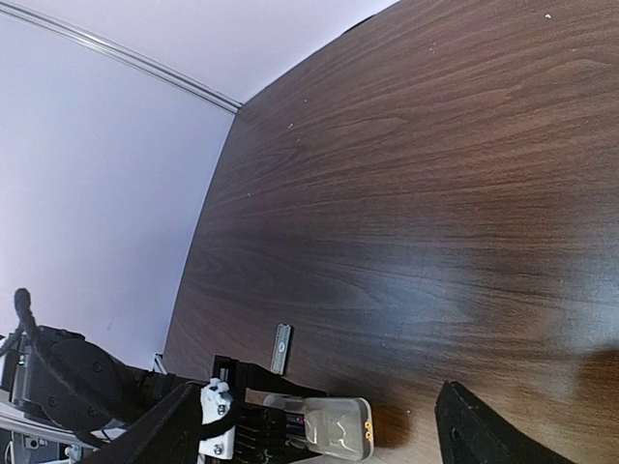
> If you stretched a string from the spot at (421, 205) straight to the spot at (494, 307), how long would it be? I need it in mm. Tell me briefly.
approx 110 millimeters
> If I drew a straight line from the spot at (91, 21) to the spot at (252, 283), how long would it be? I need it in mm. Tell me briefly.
779 millimeters
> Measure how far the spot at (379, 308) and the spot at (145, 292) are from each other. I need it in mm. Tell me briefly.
approx 682 millimeters
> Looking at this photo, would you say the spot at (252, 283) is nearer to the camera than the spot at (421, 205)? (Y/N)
N
